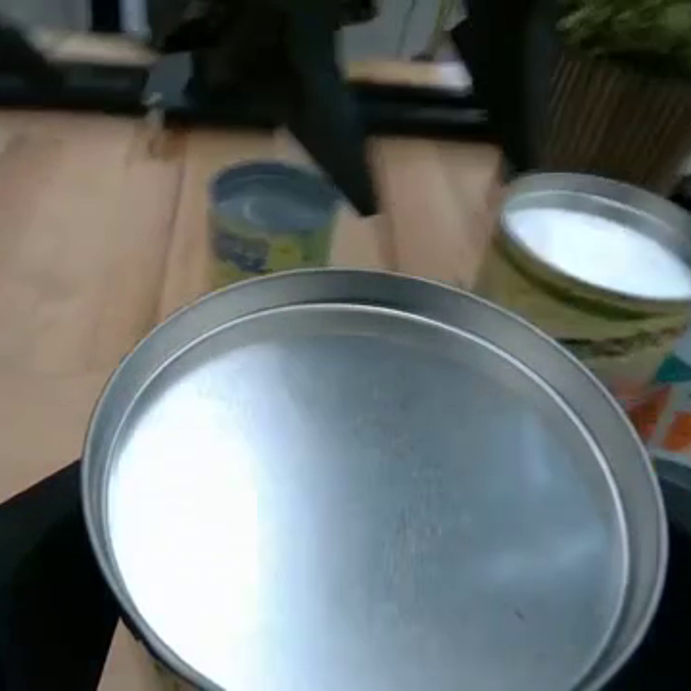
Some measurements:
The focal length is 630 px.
A laser rangefinder at the camera fires one pulse that strikes both the Tomato can at (605, 265) and the green spaghetti sauce can at (273, 200). Does the reflection off the Tomato can at (605, 265) come back later?
a) no b) yes
a
With equal real widths, which would appear narrower in the image: the green spaghetti sauce can at (273, 200) or the Tomato can at (605, 265)?
a) the green spaghetti sauce can b) the Tomato can
a
If a plate must go to the left of both the green spaghetti sauce can at (273, 200) and the Tomato can at (605, 265) in the image, which one must it go beside, the green spaghetti sauce can at (273, 200) or the Tomato can at (605, 265)?
a) the Tomato can b) the green spaghetti sauce can
b
If a cloth is pulled across the picture starting from the left edge, which gets covered first: the Tomato can at (605, 265) or the green spaghetti sauce can at (273, 200)?
a) the green spaghetti sauce can b) the Tomato can
a
